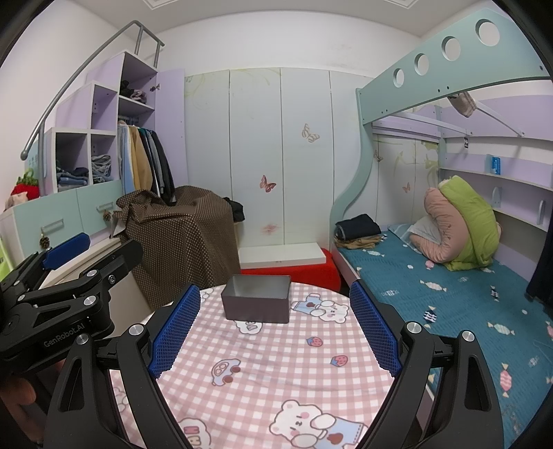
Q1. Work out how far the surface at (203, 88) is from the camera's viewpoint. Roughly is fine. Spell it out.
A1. one hundred forty centimetres

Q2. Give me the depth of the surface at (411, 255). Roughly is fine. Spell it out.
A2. one hundred twenty-eight centimetres

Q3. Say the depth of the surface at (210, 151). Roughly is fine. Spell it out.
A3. one hundred fifty-six centimetres

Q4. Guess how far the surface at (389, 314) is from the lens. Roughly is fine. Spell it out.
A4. eight centimetres

